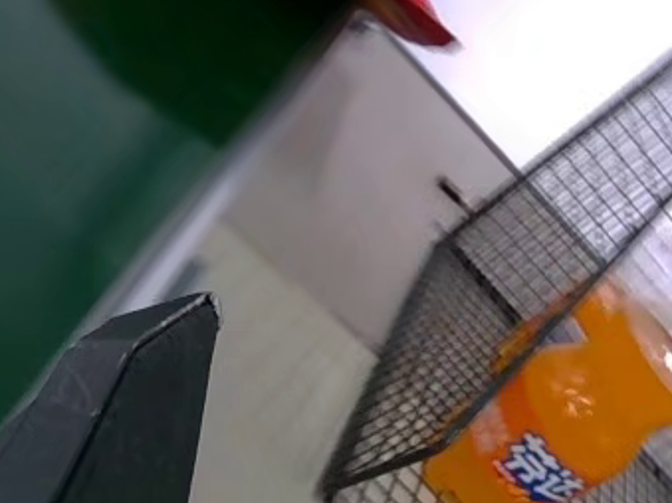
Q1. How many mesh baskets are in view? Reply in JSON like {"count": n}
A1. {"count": 1}

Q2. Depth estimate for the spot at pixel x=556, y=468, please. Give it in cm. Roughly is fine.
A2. roughly 30 cm

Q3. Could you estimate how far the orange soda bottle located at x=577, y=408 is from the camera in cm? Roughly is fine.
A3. roughly 29 cm

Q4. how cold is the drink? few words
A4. Can't tell from a photo.

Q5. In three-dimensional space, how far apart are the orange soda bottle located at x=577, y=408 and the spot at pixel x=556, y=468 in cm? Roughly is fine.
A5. roughly 3 cm

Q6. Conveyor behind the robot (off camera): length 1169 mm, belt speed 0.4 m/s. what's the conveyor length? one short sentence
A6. The conveyor is 1169 mm long.

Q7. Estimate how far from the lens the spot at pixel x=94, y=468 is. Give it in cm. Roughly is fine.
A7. roughly 7 cm

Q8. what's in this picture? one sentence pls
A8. A tilted, slightly blurry wrist-camera view shows a black wire mesh basket with a bottle of orange drink in it, a dark gripper finger at the lower left, and a green surface at the upper left.

